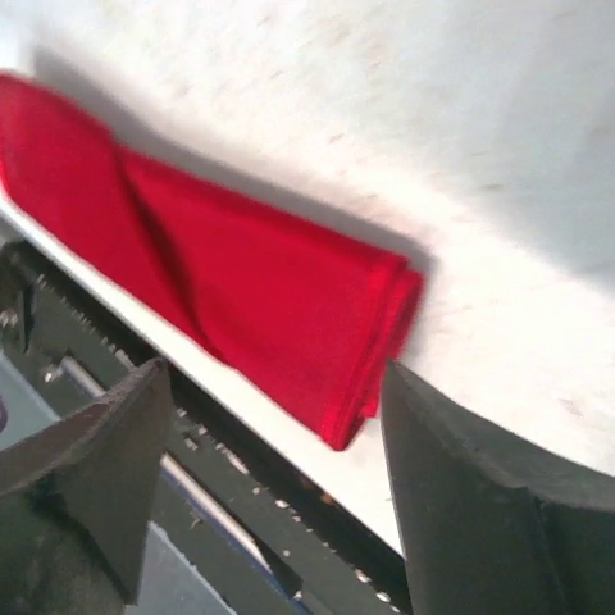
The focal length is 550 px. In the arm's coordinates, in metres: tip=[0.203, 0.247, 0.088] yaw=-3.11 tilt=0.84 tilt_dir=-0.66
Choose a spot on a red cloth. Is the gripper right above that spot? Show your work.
Red cloth: at (292, 300)
Going straight down, the gripper lands at: (393, 303)
Error right in the picture ~ -0.043 m
Error up in the picture ~ -0.010 m
Picture right, in the arm's axes = (cos(yaw), sin(yaw)) = (cos(-3.11), sin(-3.11)) = (-1.000, -0.032)
Picture up, in the arm's axes = (-sin(yaw), cos(yaw)) = (0.032, -1.000)
Move = error right * picture right + error up * picture up = -0.043 * (-1.000, -0.032) + (-0.010) * (0.032, -1.000) = (0.043, 0.011) m
Goal = tip + move = (0.203, 0.247) + (0.043, 0.011) = (0.246, 0.258) m
Length of the move = sqrt(0.043**2 + 0.011**2) = 0.044 m
Lined up (within 0.02 m)? 0.044 >= 0.02, so no
